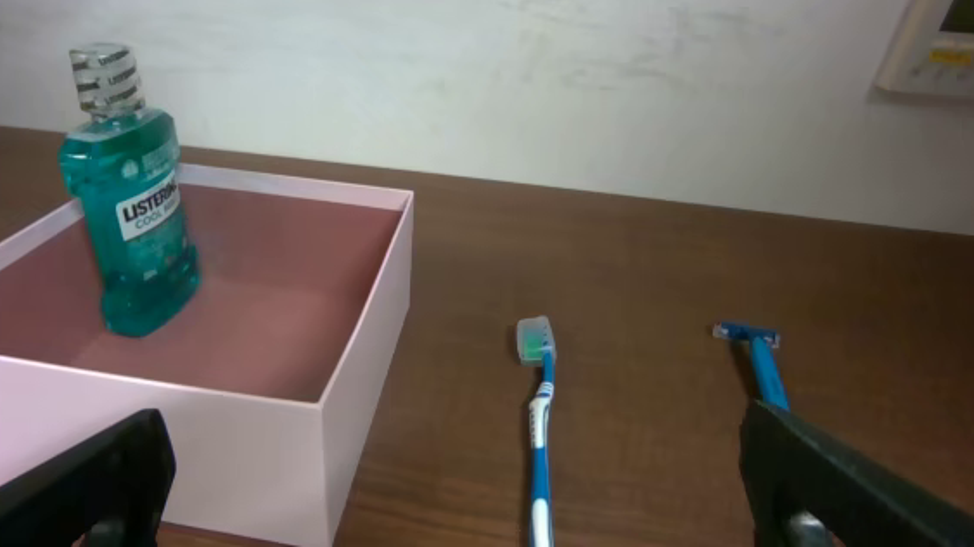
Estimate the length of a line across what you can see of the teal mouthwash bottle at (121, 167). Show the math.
Physical size ≈ 17.7 cm
Endpoints: (95, 44), (156, 328)
Size in the image = √((156 - 95)² + (328 - 44)²) = 290 px
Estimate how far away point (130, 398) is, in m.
0.209
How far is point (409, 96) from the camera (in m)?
0.599
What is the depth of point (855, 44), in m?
0.520
